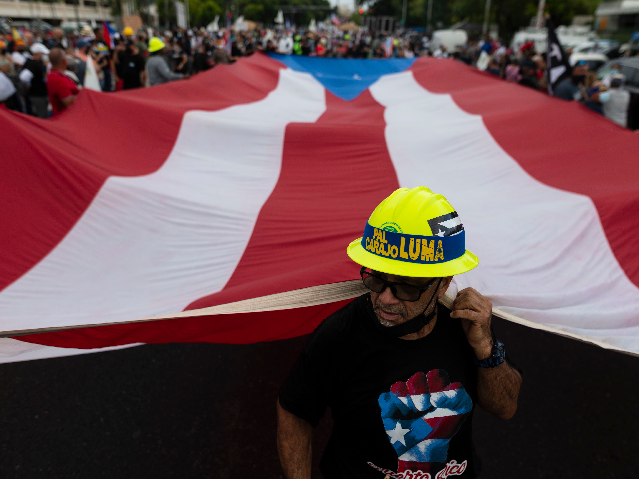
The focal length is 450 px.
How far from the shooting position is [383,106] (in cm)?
538

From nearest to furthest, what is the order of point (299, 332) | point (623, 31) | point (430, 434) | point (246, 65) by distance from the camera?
point (430, 434) < point (299, 332) < point (246, 65) < point (623, 31)

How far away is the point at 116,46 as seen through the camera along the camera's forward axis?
10.9 metres

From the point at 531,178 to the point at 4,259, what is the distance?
328cm

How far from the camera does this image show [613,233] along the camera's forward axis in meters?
2.46

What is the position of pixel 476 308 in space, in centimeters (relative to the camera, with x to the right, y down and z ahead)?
(44, 19, 123)

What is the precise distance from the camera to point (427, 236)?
1210 millimetres

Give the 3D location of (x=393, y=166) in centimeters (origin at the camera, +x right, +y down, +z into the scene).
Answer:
(57, -56, 342)

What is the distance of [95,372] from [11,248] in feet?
3.28

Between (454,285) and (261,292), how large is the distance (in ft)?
2.58

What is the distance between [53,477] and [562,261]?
2784 millimetres

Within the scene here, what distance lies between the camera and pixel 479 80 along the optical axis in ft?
19.3

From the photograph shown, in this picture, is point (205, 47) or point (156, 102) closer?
point (156, 102)

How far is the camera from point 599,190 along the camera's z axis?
2777 mm

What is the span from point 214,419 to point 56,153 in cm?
194

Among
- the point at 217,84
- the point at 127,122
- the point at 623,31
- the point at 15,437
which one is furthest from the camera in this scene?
the point at 623,31

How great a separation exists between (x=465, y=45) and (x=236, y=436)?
26.9 metres

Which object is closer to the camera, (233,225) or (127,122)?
(233,225)

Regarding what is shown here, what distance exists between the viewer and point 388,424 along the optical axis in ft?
4.23

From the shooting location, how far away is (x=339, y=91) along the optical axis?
21.3 feet

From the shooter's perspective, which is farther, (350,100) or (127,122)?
(350,100)

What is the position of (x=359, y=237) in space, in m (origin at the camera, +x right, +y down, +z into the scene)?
(0.21, -0.01, 2.34)

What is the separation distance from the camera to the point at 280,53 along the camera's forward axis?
8109mm
